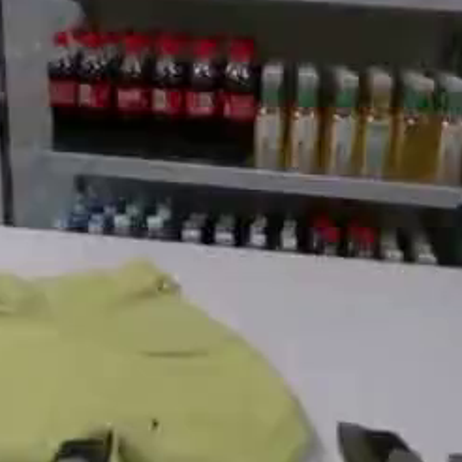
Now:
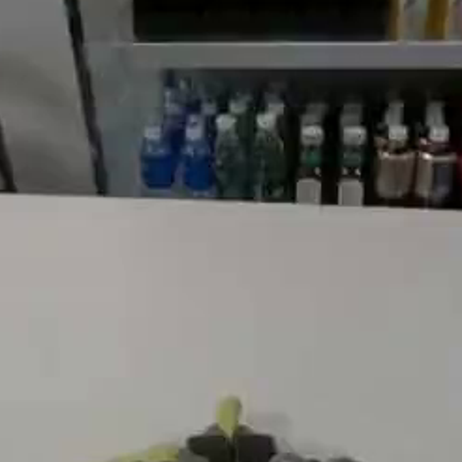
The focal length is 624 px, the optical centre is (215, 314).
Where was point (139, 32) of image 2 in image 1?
[57, 144]
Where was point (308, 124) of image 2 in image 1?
[189, 228]
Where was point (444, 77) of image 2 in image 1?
[293, 203]
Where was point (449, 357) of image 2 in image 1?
[200, 304]
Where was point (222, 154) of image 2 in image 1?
hidden
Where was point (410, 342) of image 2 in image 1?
[182, 298]
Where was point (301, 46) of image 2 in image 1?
[183, 166]
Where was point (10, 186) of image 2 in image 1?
out of view
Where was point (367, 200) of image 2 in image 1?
hidden
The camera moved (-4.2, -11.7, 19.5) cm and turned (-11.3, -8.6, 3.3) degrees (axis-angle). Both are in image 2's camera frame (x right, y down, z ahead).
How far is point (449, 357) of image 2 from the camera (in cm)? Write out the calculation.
Same point in image 1: (200, 304)
Lens distortion: small
Corrected for the turn = (200, 304) rotated by (11.3, 8.6, -3.3) degrees = (291, 176)
Disparity in y = 176 - 357 = -181 px
Pixels from centre = 176 - 314 = -138 px
Depth = (focal length × move down - pixels from centre × move ahead) / disparity = (624 × (-11.7) - (-138) × 19.5) / (-181) = (-7300.8 - (-2691)) / (-181) = -4609.8 / (-181) = 25.5 cm
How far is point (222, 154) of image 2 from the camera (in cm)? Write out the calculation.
Same point in image 1: hidden, so can't triangulate
Depth by eye ≈ 111.8 cm
